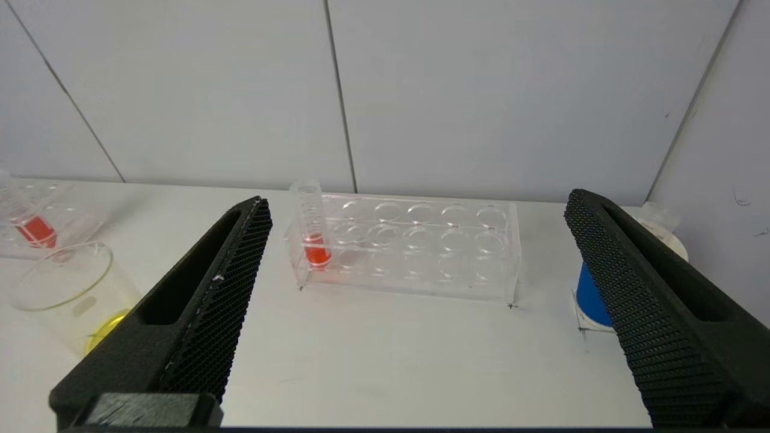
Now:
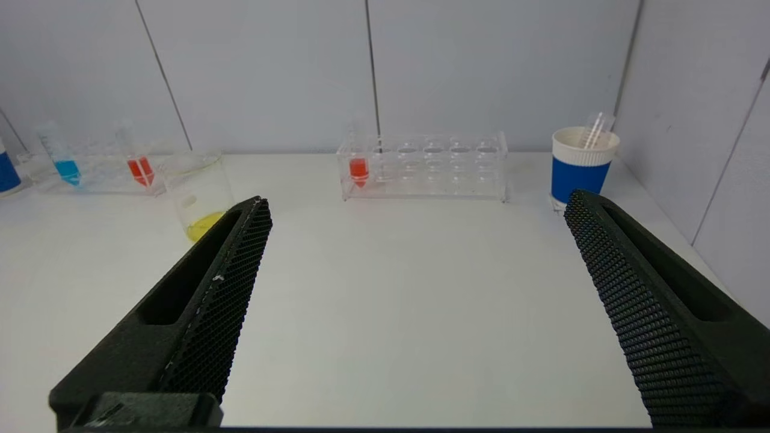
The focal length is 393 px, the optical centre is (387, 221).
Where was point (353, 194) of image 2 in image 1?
[311, 281]
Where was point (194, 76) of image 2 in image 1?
[105, 93]
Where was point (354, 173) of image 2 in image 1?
[310, 258]
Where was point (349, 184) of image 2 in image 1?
[305, 270]
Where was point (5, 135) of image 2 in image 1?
out of view
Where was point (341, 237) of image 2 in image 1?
[288, 369]
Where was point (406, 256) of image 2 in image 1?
[373, 418]
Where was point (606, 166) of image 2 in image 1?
hidden
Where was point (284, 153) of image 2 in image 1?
[234, 187]
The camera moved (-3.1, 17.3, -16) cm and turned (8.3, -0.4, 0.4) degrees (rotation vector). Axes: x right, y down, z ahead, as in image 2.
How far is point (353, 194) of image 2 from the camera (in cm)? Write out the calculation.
In image 1: (311, 281)
Lens distortion: small
Without the rotation = (311, 281) rotated by (-8.3, 0.4, -0.4) degrees = (312, 341)
Disparity in y = 341 - 194 = 147 px
Pixels from centre = 341 - 221 = 120 px
Depth = (focal length * move down - pixels from centre * move ahead) / disparity = (393 * 17.3 - 120 * (-16)) / 147 = (6798.9 - (-1920)) / 147 = 8718.9 / 147 = 59.3 cm
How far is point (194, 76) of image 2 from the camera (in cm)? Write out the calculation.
In image 1: (105, 93)
Lens distortion: small
Without the rotation = (105, 93) rotated by (-8.3, 0.4, -0.4) degrees = (118, 156)
Disparity in y = 156 - 76 = 80 px
Pixels from centre = 156 - 221 = -65 px
Depth = (focal length * move down - pixels from centre * move ahead) / disparity = (393 * 17.3 - (-65) * (-16)) / 80 = (6798.9 - 1040) / 80 = 5758.9 / 80 = 72.0 cm
